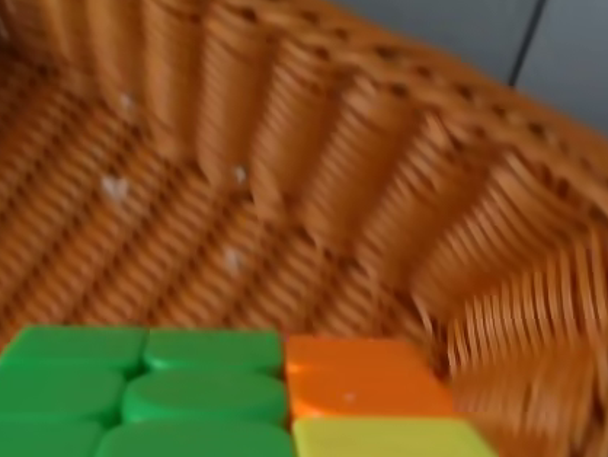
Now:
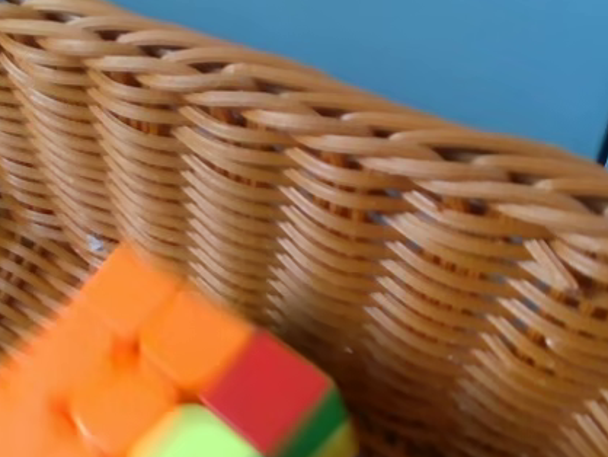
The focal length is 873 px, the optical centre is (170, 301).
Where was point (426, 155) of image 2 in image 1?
[374, 47]
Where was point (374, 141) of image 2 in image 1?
[341, 36]
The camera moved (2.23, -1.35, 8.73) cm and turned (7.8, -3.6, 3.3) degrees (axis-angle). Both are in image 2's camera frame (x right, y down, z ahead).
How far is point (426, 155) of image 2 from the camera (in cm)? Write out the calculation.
Match in image 1: (374, 47)
Lens distortion: small
With the camera's turn undone = (374, 47) rotated by (-7.8, 3.6, -3.3) degrees = (414, 156)
Parallax in x = 414 − 426 = -12 px
Pixels from centre = 414 − 170 = 244 px
Depth = (focal length × move right − pixels from centre × move ahead) ÷ parallax = (873 × 2.23 − 244 × 8.73) ÷ (-12) = (1946.79 − 2130.12) ÷ (-12) = -183.33 ÷ (-12) = 15.3 cm
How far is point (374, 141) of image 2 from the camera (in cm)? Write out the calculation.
Match in image 1: (341, 36)
Lens distortion: small
With the camera's turn undone = (341, 36) rotated by (-7.8, 3.6, -3.3) degrees = (380, 148)
Parallax in y = 148 − 141 = 7 px, too small to triangulate
Depth ≈ 15.5 cm
